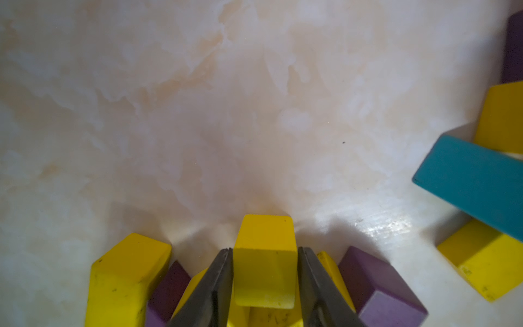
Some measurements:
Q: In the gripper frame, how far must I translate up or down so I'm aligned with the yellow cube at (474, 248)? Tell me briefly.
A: Target offset 4 millimetres up.
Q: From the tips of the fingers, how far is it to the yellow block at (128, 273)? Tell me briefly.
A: Close to 71 millimetres.
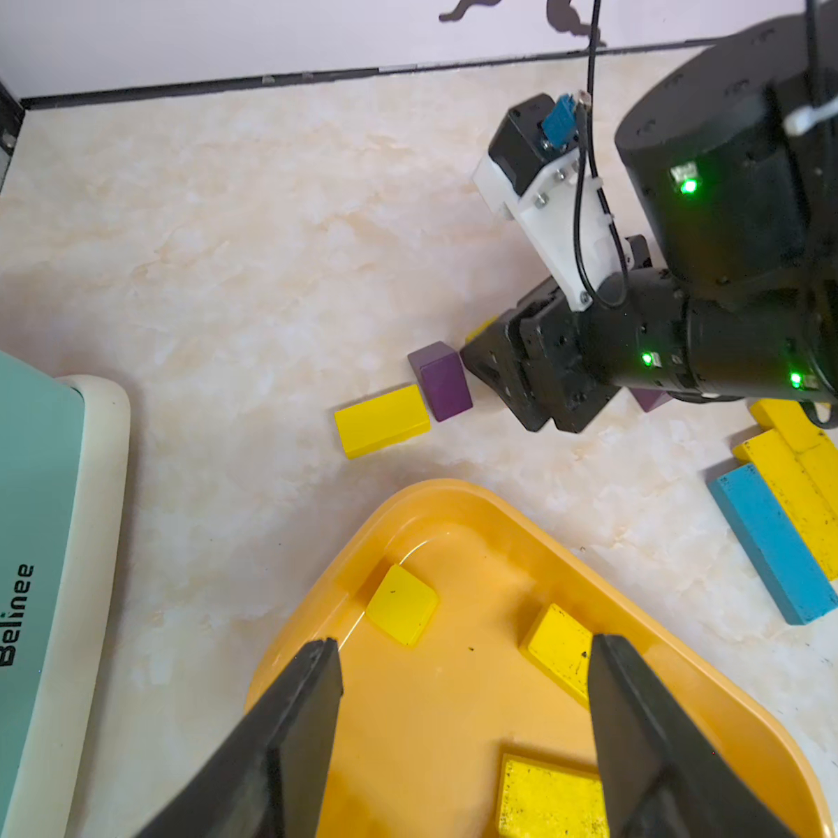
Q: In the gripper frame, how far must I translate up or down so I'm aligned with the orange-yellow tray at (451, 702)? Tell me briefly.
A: Target offset 172 millimetres down.
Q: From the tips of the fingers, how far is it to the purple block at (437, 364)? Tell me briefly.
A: Close to 239 millimetres.
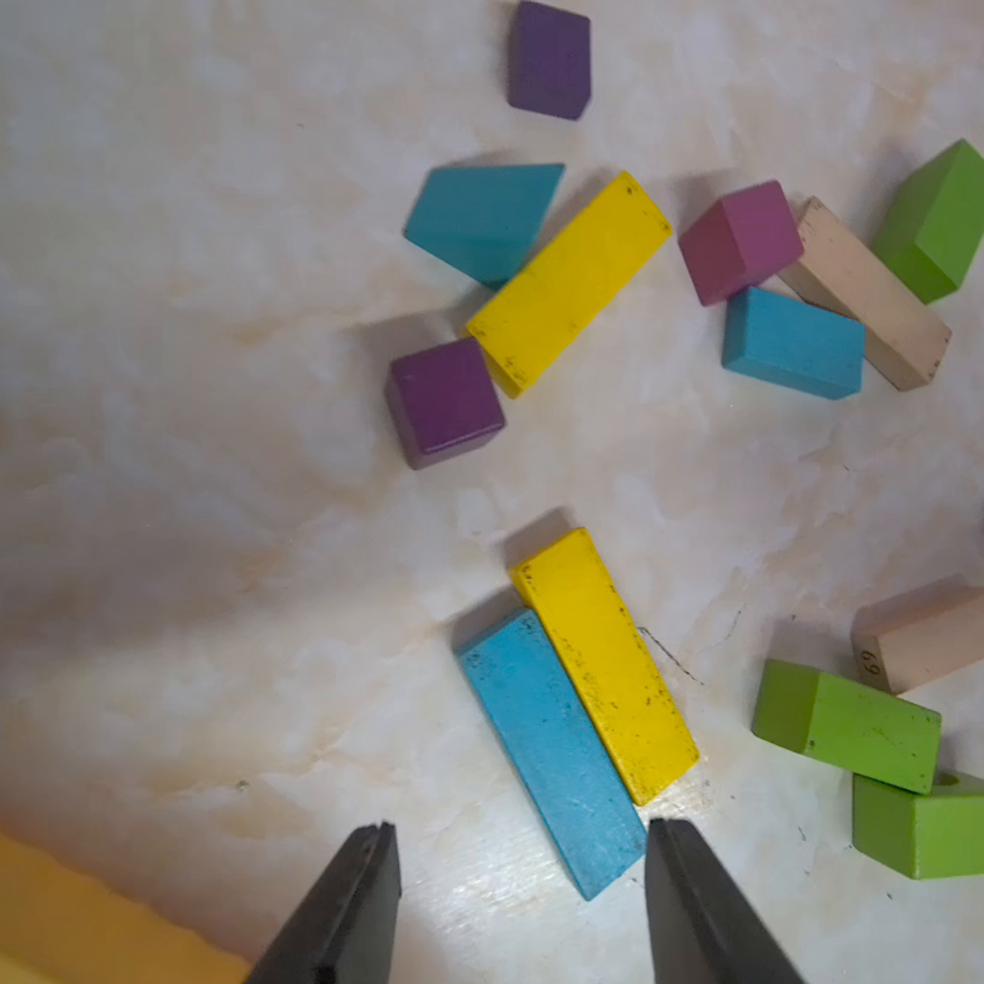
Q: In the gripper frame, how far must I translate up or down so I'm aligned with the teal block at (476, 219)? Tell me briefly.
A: Target offset 80 millimetres up.
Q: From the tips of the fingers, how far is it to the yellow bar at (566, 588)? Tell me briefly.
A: Close to 120 millimetres.
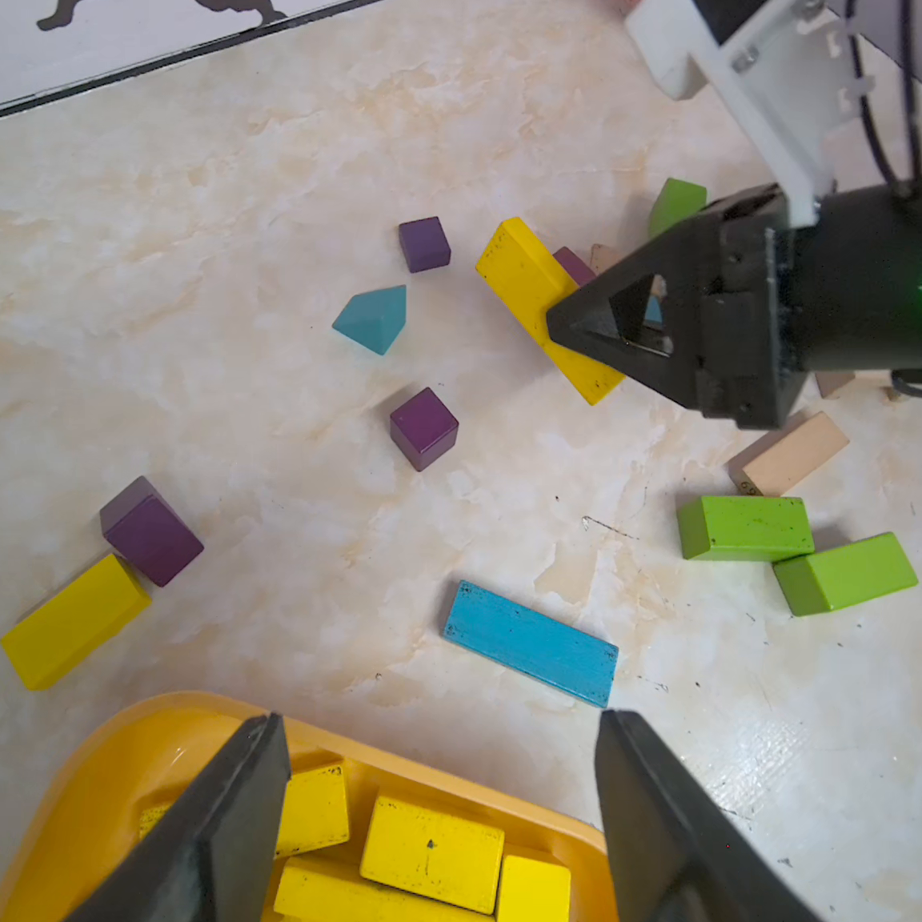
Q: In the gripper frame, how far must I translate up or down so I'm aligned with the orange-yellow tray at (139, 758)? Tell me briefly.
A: Target offset 135 millimetres down.
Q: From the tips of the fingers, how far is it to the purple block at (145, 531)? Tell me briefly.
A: Close to 238 millimetres.
